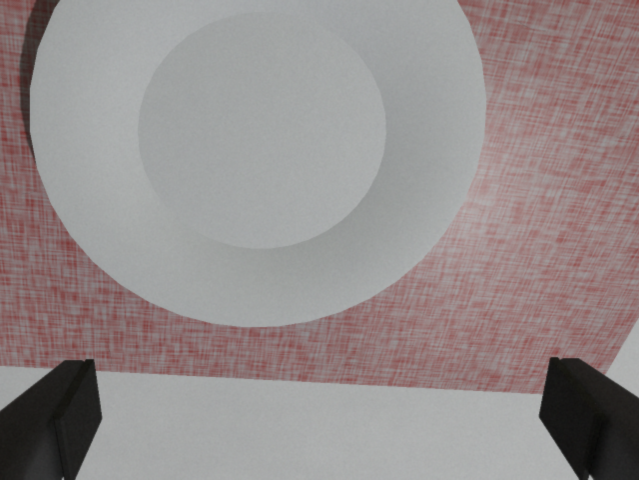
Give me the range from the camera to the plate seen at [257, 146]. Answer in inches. 10.9
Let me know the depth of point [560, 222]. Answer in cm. 32.8
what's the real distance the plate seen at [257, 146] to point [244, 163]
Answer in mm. 11
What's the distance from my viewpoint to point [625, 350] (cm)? 39.0
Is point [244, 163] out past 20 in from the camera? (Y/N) N
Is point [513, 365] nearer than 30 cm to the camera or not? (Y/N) N
